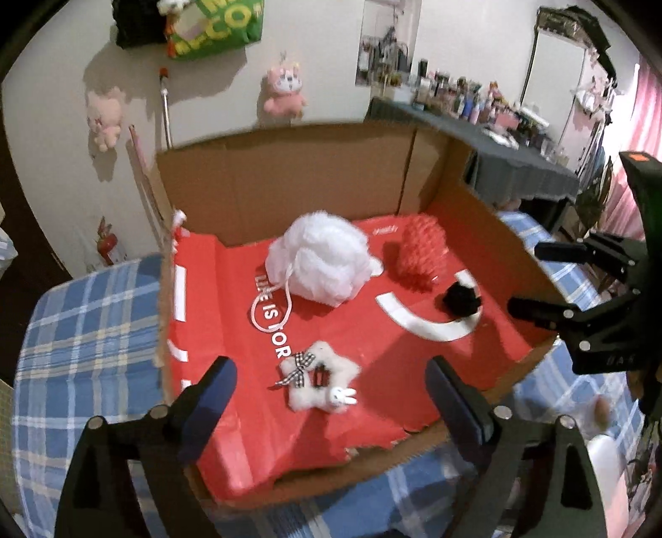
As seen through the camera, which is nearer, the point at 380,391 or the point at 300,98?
the point at 380,391

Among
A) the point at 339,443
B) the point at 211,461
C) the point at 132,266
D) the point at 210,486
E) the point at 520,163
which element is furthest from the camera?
the point at 520,163

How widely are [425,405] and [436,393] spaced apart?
0.375ft

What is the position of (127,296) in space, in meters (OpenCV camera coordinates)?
(-0.240, 0.027, 0.235)

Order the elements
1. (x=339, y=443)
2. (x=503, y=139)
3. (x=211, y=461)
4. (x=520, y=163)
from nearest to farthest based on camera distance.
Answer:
1. (x=211, y=461)
2. (x=339, y=443)
3. (x=520, y=163)
4. (x=503, y=139)

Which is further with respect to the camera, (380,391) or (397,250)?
(397,250)

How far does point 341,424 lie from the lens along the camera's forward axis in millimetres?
171

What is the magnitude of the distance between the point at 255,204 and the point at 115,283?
21.2cm

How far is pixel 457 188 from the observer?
0.31 m

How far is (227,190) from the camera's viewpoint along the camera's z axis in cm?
23.9

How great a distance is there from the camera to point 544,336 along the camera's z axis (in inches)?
8.32

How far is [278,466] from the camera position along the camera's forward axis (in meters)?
0.14

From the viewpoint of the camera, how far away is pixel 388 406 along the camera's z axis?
0.18 meters

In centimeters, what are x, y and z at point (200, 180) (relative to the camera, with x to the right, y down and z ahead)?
(-12.6, -8.8, 21.9)

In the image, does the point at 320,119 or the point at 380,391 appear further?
the point at 320,119

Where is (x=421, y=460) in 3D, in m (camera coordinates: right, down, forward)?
(0.069, 0.142, 0.147)

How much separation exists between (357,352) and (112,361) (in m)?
0.25

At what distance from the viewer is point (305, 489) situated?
0.12 metres

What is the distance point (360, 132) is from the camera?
24.8 cm

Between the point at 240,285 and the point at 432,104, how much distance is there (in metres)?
1.15

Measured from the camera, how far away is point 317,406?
0.17m

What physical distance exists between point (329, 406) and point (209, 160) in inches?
9.27

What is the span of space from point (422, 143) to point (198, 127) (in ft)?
3.23
